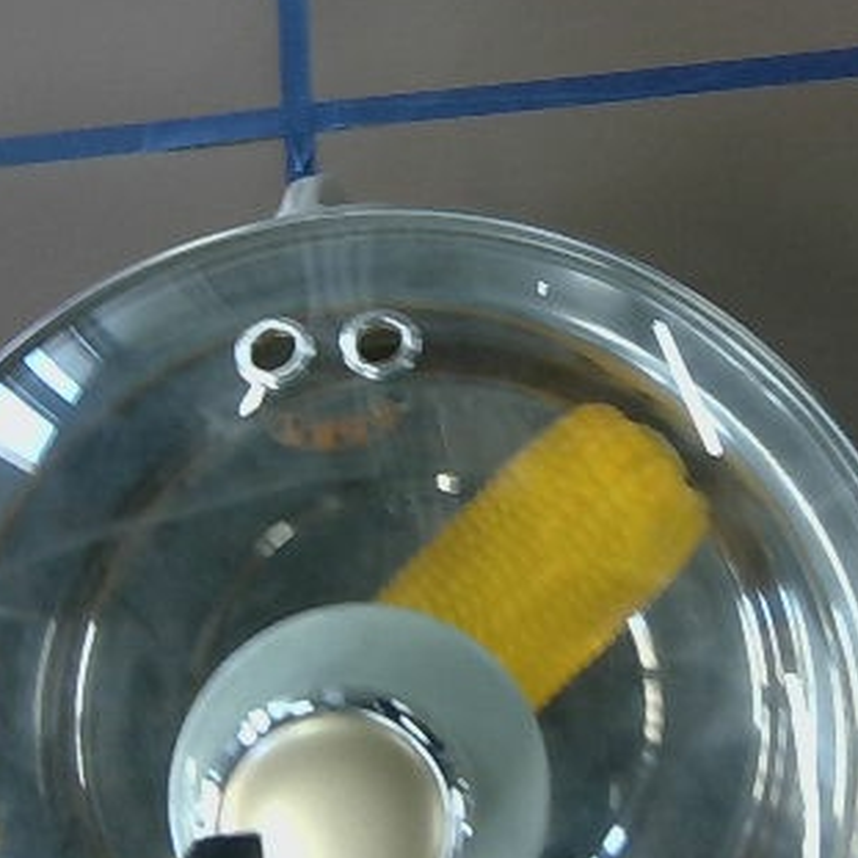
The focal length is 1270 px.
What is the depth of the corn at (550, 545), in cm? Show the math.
Actual span ≈ 4.7 cm
Endpoints: (489, 486), (624, 617)
Apparent span = √((624 − 489)² + (617 − 486)²) = 188 px
Depth = focal length × actual span / apparent span = 1270 × 4.7 / 188 = 31.8 cm
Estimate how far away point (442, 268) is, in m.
0.29
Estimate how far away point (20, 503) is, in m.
0.29
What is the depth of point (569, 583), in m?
0.31
